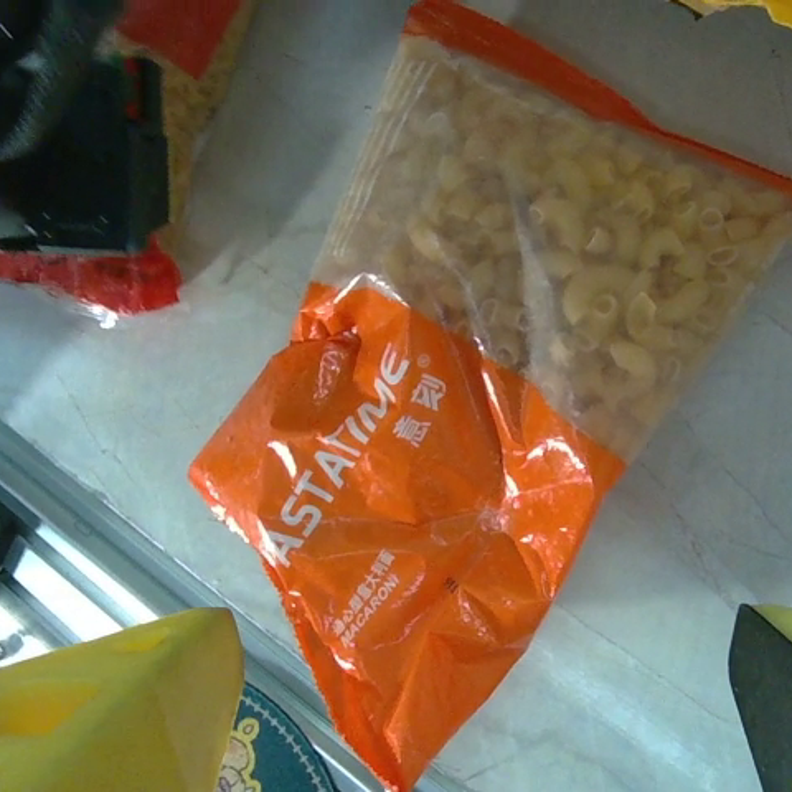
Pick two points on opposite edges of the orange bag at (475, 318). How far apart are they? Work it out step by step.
Real span ~ 24.7 cm
Edges: (277, 589), (631, 106)
Span in the image = sqrt((631 - 277)**2 + (589 - 106)**2) = 599 px
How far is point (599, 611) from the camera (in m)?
0.263
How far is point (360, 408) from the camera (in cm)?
24.4
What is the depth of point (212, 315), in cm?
32.3
